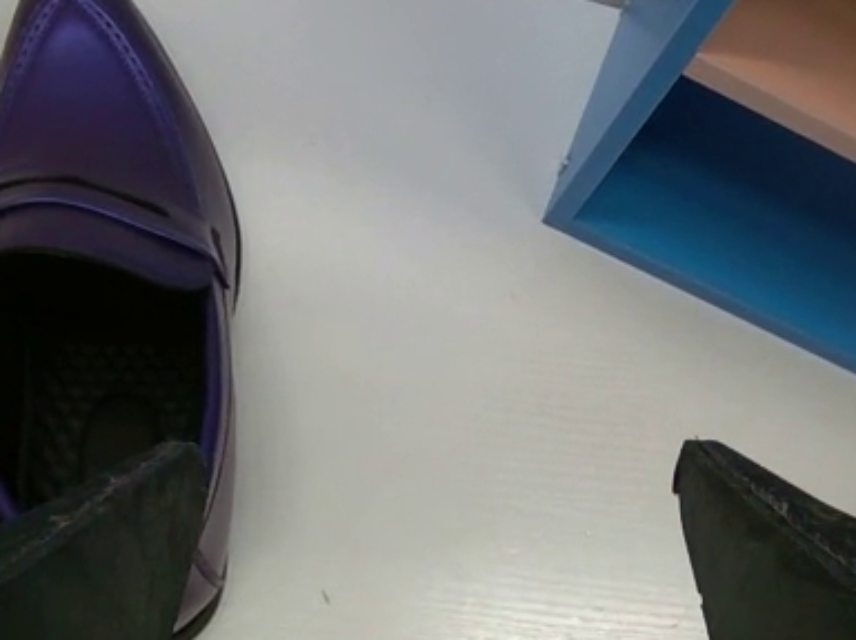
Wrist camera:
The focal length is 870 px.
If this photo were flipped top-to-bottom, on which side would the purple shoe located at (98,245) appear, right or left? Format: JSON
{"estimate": "left"}
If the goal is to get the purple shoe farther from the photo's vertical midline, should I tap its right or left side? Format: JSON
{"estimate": "right"}
